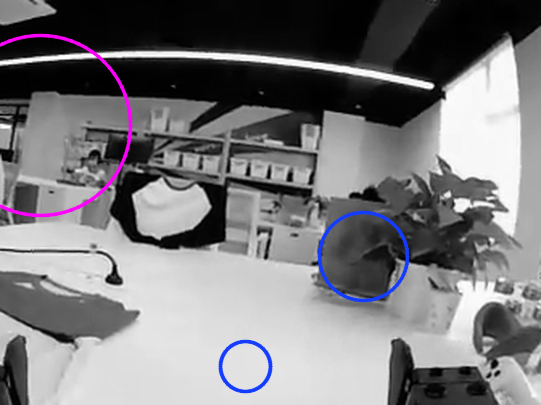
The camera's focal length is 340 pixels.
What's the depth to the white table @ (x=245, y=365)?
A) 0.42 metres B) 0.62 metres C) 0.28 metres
A
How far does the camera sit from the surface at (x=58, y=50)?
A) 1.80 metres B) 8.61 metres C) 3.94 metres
C
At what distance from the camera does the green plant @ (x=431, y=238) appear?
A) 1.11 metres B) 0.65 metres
B
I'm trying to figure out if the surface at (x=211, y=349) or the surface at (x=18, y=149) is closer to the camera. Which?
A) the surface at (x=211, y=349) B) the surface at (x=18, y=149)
A
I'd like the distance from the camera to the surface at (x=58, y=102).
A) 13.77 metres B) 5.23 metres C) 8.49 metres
B
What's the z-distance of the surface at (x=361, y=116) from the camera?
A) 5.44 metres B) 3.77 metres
A
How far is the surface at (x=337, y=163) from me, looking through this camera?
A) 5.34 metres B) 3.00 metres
A
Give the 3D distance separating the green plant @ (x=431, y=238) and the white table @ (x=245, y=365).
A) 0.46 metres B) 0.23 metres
A
